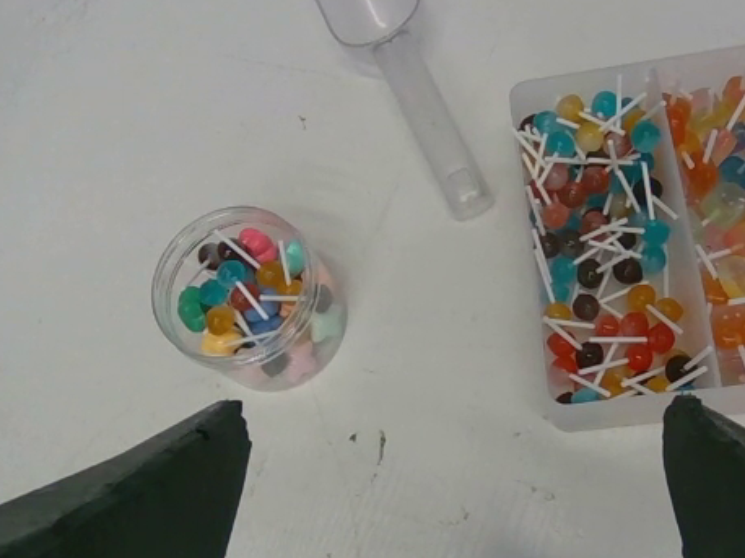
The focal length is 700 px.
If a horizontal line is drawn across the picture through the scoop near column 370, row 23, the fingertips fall below it.
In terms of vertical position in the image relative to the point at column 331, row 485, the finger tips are further up.
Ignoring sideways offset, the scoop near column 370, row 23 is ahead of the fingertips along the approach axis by 34 centimeters.
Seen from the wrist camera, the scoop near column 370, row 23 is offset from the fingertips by 5 centimeters left.
